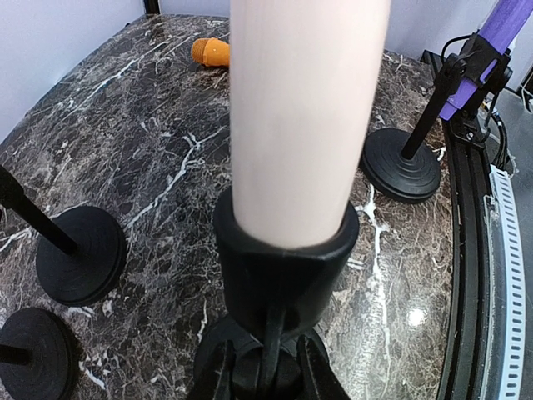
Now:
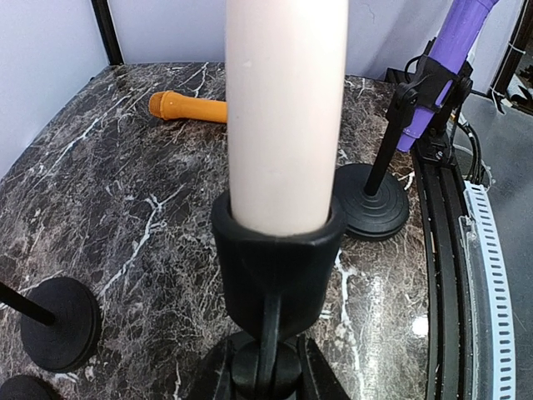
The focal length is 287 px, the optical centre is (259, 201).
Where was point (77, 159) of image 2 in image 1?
[110, 96]
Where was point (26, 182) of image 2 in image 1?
[53, 115]
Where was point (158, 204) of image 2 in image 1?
[196, 142]
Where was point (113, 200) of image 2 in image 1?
[148, 135]
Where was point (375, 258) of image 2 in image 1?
[406, 219]
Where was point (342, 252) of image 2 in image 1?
[377, 208]
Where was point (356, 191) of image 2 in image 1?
[394, 152]
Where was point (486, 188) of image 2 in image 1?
[510, 175]
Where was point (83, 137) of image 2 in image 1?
[118, 76]
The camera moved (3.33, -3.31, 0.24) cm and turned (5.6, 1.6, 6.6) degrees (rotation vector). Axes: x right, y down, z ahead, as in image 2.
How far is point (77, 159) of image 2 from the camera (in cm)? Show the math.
In image 1: (110, 96)
Lens distortion: too large to triangulate
Estimated depth: about 40.5 cm
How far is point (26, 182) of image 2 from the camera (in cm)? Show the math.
In image 1: (53, 115)
Lens distortion: too large to triangulate
Estimated depth: about 38.1 cm
